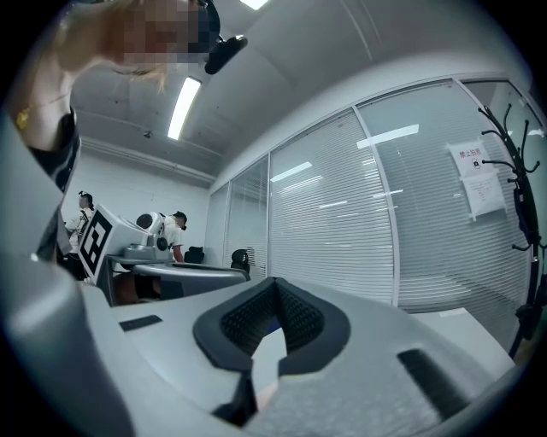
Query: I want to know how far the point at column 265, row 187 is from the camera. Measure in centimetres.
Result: 151.1 cm
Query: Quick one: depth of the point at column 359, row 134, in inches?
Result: 32.0 in
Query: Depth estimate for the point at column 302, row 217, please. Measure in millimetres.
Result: 1085 mm
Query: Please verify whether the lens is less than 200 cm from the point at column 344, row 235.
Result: Yes
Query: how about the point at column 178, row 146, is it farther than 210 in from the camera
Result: No
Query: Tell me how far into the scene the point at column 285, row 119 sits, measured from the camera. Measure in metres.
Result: 1.444 m
